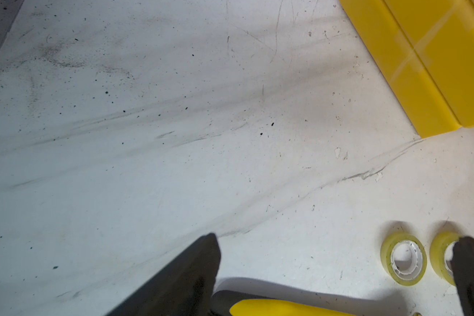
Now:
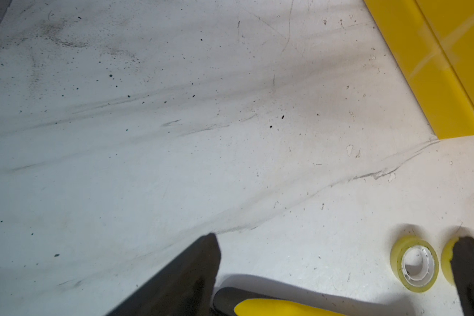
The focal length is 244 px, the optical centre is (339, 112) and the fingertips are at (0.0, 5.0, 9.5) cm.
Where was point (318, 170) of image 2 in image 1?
[308, 173]
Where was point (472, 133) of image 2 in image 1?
[449, 130]
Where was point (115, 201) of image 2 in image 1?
[112, 212]
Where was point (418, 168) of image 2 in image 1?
[404, 167]
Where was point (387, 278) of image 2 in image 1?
[378, 274]
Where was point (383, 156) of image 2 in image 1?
[369, 156]
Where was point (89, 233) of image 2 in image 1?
[86, 244]
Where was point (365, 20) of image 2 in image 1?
[348, 30]
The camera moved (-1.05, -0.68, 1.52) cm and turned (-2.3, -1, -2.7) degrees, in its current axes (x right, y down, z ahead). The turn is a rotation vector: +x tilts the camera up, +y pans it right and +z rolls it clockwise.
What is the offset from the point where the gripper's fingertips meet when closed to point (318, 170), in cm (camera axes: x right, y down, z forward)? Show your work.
Same point in image 1: (308, 173)
Lens distortion: small
With the camera's turn undone = (308, 173) rotated by (2.3, 1, 2.7) degrees = (310, 161)
Shift in y = 161 - 170 = -9 px, too small to triangulate
Estimated depth: about 25.8 cm
Right of the camera: about -2.1 cm
Down from the camera: about 5.8 cm
Offset = (right, down, depth) - fingertips = (-2.1, 5.8, 25.8) - (0.0, 5.0, 9.5) = (-2.1, 0.8, 16.3) cm
If I closed now, would that point be between the fingertips? no
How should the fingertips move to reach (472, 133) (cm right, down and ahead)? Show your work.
Same point in image 1: (449, 130)
Lens distortion: small
With the camera's turn undone = (449, 130) rotated by (2.3, 1, 2.7) degrees = (453, 126)
Shift in x = 453 - 472 = -19 px
Pixels from centre = 453 - 339 = 114 px
Depth = (focal length * move right - pixels from centre * move ahead) / shift = (244 * (-1.05) - 114 * 1.52) / (-19) = (-256.2 - 173.28) / (-19) = -429.48 / (-19) = 22.6 cm
Right of the camera = (x - centre x) * depth / focal length = (472 - 339) * 22.6 / 244 = 12.3 cm
Down from the camera = (y - centre y) * depth / focal length = (133 - 112) * 22.6 / 244 = 1.9 cm
Offset = (right, down, depth) - fingertips = (12.3, 1.9, 22.6) - (0.0, 5.0, 9.5) = (12.3, -3.1, 13.1) cm
If I closed now, would that point be between the fingertips? no
